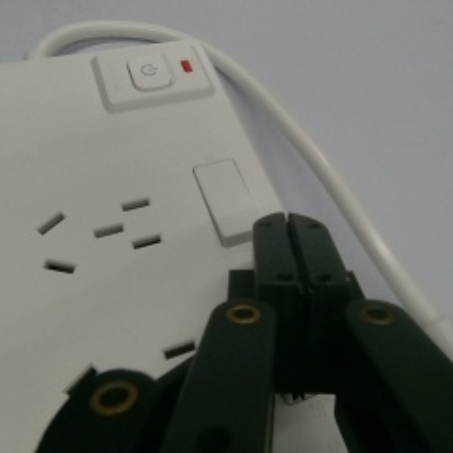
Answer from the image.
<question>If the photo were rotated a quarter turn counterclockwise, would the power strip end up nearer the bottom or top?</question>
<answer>Bottom</answer>
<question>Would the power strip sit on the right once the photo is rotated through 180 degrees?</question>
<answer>Yes</answer>
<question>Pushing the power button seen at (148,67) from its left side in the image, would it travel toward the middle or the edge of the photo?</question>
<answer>The middle</answer>
